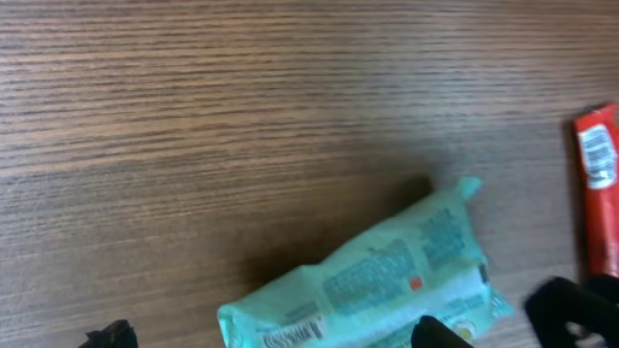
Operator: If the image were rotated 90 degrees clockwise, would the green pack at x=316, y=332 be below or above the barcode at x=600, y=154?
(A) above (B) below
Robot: A
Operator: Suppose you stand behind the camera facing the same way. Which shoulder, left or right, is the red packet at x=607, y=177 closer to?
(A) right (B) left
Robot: A
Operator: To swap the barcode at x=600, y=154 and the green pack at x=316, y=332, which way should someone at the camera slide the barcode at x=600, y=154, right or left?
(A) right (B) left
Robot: B
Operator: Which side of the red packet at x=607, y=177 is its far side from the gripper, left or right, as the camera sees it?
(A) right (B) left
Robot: A
